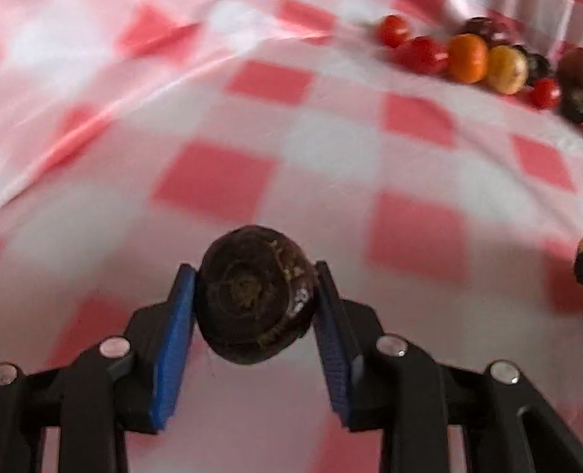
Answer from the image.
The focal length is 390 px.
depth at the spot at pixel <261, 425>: 13.3 centimetres
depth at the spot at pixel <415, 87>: 29.0 centimetres
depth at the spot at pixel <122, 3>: 20.2 centimetres
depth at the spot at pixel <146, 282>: 16.0 centimetres
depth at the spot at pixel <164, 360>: 7.8 centimetres
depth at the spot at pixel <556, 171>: 25.1 centimetres
